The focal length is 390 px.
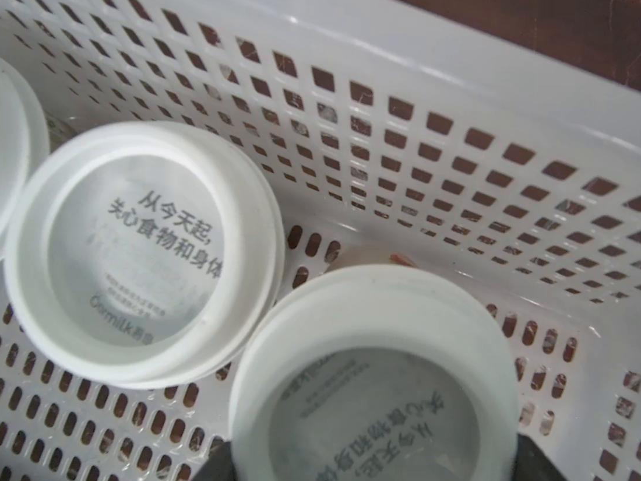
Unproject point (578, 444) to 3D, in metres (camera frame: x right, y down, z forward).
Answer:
(0.110, 0.081, 0.154)

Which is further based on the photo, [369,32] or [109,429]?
[109,429]

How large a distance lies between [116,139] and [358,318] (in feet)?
0.263

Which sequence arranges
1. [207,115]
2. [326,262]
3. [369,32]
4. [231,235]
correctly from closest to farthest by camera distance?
[369,32], [231,235], [207,115], [326,262]

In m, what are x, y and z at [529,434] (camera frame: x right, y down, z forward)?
(0.092, 0.079, 0.162)

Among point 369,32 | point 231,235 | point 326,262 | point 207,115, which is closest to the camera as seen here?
point 369,32

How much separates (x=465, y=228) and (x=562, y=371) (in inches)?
3.18

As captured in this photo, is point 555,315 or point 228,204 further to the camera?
point 555,315

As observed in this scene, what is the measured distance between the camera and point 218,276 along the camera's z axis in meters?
0.112

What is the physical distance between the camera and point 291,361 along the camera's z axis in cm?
8.4

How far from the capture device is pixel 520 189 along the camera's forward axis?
104 mm

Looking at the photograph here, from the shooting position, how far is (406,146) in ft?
0.365

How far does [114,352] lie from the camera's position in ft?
0.376

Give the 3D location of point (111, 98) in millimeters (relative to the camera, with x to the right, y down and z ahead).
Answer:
(-87, -57, 181)

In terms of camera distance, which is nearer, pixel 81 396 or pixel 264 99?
pixel 264 99

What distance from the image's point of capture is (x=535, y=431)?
162mm

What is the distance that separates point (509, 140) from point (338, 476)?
0.082m

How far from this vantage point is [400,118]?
0.102 m

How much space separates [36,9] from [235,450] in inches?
5.52

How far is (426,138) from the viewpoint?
103 mm

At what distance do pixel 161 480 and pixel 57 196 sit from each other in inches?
5.25

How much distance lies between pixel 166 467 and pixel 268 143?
0.144 metres

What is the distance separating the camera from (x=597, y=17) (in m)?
0.171
